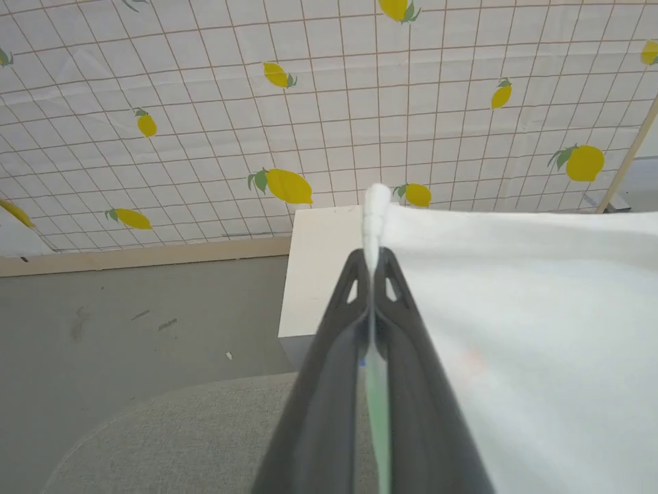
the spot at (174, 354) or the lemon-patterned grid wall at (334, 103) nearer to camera lemon-patterned grid wall at (334, 103)
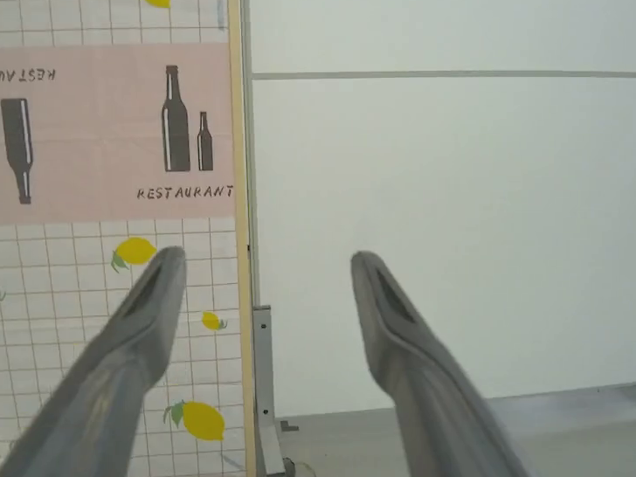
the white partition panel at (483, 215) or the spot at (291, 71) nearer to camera spot at (291, 71)
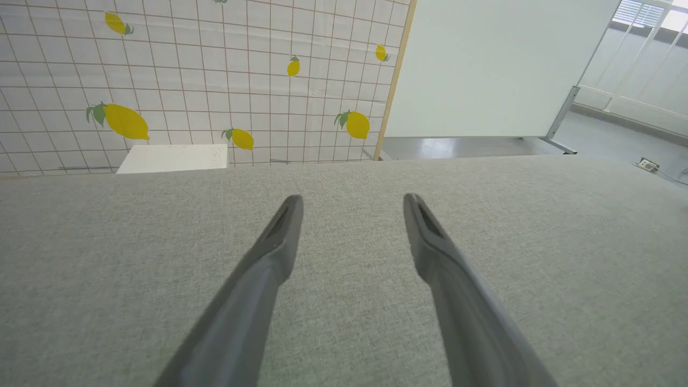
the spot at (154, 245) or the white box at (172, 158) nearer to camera spot at (154, 245)
